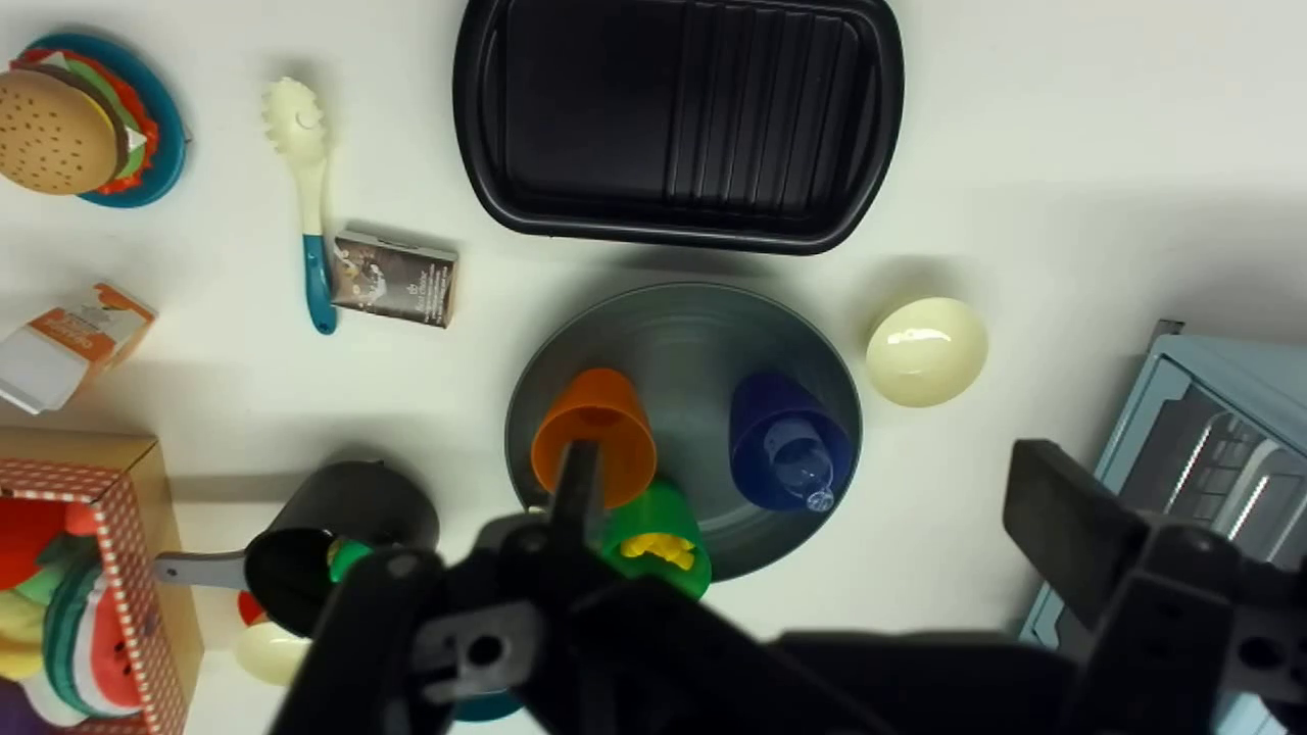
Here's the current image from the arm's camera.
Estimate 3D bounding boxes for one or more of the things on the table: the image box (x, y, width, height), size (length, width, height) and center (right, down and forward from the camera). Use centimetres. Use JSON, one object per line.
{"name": "cream bowl", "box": [866, 297, 122, 110], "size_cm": [7.7, 7.4, 2.9], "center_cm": [18.5, -1.5, 51.6]}

